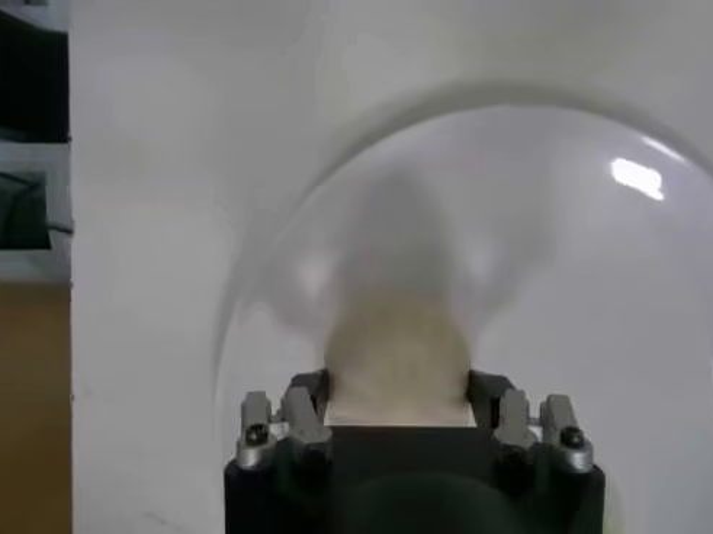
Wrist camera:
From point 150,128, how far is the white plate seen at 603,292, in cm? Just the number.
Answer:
26.6
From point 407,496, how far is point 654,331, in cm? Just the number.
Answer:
20.2
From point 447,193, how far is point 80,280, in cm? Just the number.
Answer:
20.4
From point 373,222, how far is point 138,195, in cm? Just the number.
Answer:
13.0
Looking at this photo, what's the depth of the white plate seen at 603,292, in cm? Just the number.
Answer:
25.8
